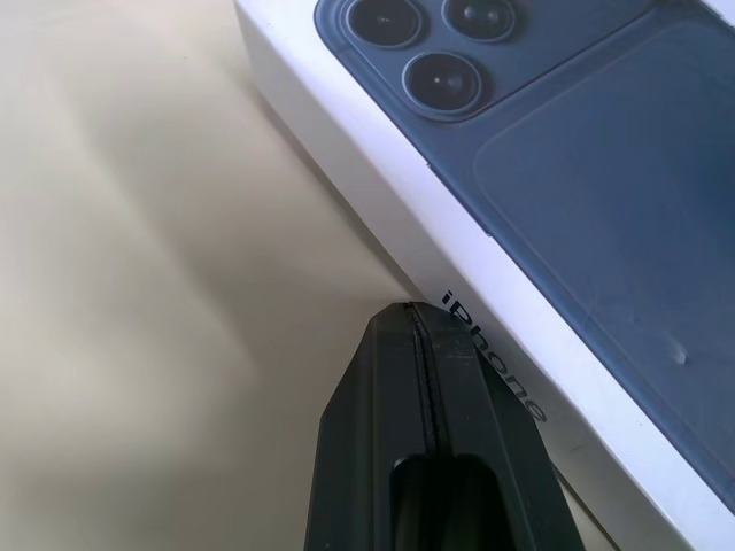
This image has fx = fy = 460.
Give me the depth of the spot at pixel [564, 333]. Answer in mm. About 73 mm
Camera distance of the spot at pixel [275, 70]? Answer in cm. About 9.2 cm
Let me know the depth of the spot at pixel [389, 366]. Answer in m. About 0.069 m
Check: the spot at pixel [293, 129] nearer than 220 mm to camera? Yep
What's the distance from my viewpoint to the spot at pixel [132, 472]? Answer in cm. About 8.7 cm
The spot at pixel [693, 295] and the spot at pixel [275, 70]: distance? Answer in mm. About 89 mm
